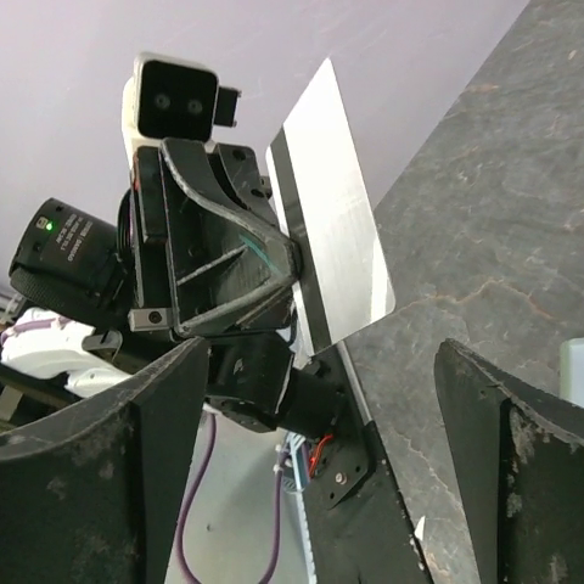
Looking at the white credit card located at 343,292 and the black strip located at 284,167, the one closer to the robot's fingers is the white credit card.
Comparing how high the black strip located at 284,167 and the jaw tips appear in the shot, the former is higher.
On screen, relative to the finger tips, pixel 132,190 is higher.
